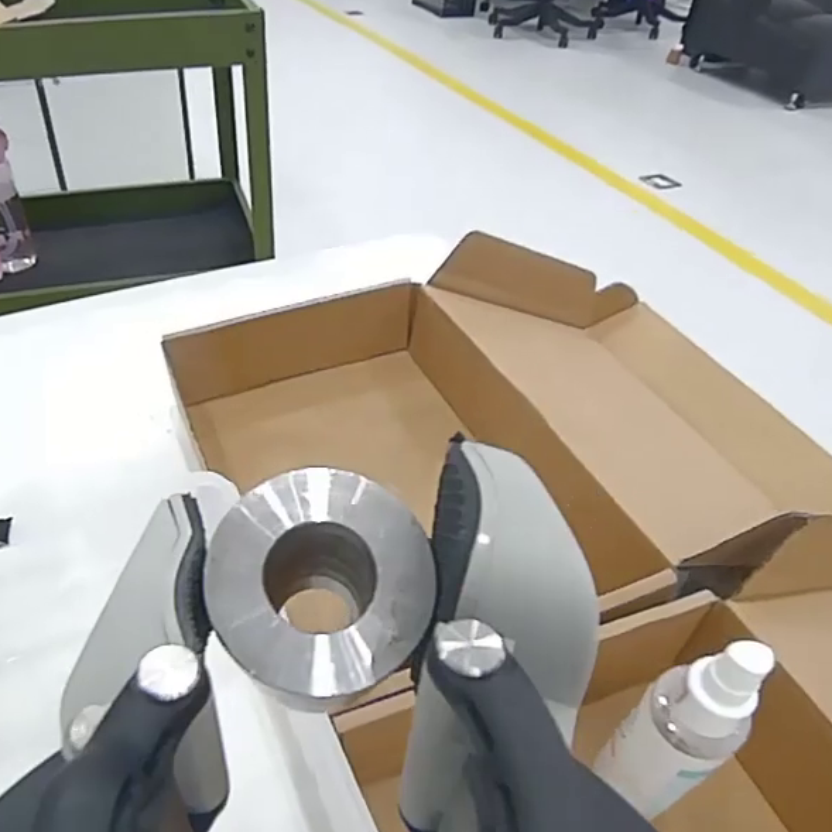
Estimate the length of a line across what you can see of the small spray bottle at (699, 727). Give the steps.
Actual size: about 3.9 cm
Endpoints: (655, 682), (728, 756)
Size in the image = sqrt((728 - 655)^2 + (756 - 682)^2) = 104 px
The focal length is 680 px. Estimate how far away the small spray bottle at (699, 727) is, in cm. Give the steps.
Distance = focal length * actual size / size in the image = 680 * 3.9 / 104 = 25.5 cm
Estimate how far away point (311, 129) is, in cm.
262.9
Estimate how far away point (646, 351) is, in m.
0.611
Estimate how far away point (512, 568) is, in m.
0.102
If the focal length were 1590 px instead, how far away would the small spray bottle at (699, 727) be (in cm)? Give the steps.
Distance = focal length * actual size / size in the image = 1590 * 3.9 / 104 = 59.6 cm
